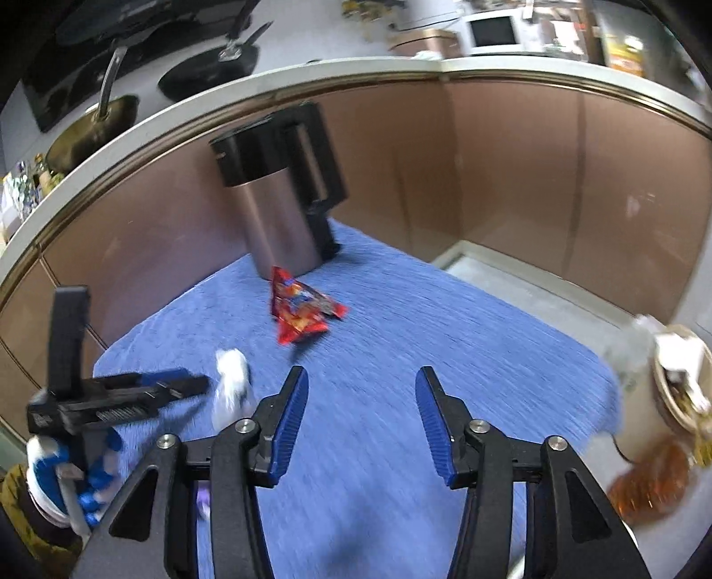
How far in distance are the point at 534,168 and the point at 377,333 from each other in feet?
2.486

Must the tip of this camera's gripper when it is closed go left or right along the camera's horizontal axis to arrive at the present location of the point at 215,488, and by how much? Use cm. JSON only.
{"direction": "left", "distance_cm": 3.7}

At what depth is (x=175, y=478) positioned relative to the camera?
4.9cm

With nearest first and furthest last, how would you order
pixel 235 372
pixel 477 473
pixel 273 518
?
pixel 477 473, pixel 273 518, pixel 235 372

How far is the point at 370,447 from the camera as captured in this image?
7.82 inches

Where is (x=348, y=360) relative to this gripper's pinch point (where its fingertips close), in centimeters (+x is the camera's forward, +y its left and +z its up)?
(14.4, 1.4, -2.2)

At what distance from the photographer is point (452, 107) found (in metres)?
0.715

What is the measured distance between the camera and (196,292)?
454 mm

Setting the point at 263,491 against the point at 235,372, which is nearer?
the point at 263,491

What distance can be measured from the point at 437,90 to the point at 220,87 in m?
0.657

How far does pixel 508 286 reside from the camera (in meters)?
0.927

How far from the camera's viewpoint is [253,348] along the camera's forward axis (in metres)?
0.314

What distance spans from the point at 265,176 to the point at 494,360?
0.344 m

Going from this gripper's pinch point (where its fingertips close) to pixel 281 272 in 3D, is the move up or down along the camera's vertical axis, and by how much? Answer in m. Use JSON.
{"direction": "up", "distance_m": 0.067}

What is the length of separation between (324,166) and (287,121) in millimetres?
79

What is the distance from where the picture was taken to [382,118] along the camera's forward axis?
610 mm

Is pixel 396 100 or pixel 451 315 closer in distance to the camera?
pixel 451 315

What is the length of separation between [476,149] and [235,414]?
0.961 meters

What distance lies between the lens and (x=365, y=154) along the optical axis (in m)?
0.637

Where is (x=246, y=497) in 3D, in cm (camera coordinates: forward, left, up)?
(4.9, 2.7, -4.6)

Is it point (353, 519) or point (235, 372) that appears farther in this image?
point (235, 372)

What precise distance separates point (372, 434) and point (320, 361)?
0.100 m

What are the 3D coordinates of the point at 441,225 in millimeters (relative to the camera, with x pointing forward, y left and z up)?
(946, -292, 279)

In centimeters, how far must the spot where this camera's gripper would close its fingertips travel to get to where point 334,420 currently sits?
11.9

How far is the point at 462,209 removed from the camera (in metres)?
0.968

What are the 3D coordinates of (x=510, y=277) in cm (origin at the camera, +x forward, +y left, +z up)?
(96.1, -58.1, 9.5)

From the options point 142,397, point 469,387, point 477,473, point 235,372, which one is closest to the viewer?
point 477,473
